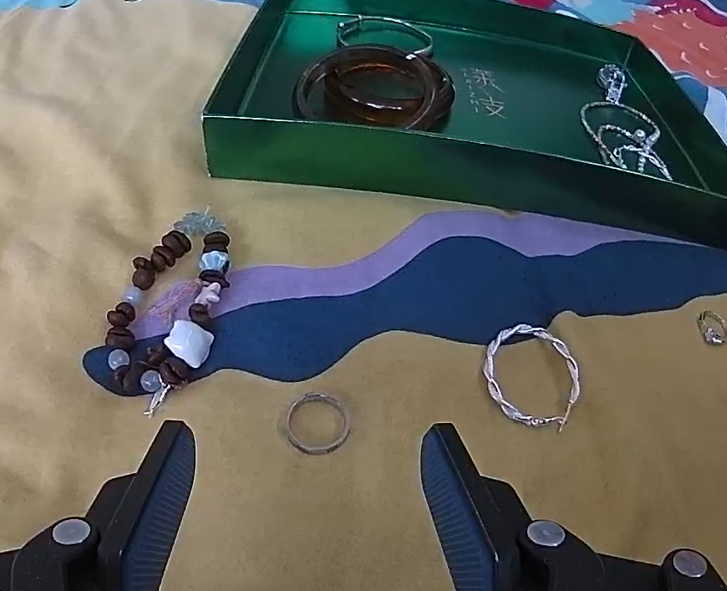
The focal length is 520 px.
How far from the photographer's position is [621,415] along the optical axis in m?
0.172

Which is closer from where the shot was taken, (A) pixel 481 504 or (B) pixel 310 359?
(A) pixel 481 504

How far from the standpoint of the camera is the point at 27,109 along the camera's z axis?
26.0cm

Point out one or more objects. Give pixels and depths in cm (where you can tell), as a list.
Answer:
- silver chain (622, 129)
- twisted silver hoop (532, 374)
- beaded bracelet (171, 322)
- green tray (464, 192): 23.0 cm
- plain ring (315, 424)

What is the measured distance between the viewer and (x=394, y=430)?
0.163 meters

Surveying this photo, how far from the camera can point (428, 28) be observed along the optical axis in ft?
1.187

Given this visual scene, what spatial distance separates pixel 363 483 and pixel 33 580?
10.6cm

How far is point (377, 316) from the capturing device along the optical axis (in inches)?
7.39

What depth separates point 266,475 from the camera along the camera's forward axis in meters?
0.151

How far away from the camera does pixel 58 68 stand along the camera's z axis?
0.968 ft

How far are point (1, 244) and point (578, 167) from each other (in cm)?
26.8

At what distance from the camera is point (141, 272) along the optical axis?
7.31 inches

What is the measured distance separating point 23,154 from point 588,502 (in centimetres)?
31.5

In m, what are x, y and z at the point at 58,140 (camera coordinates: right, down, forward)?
(-0.168, -0.088, 0.241)

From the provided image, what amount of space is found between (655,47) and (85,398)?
53.2cm

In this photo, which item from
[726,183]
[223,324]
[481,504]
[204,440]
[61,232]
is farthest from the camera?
[726,183]

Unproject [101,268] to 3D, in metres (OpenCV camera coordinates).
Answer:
(-0.108, -0.011, 0.194)

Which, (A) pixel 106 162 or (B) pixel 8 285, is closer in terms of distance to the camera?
(B) pixel 8 285
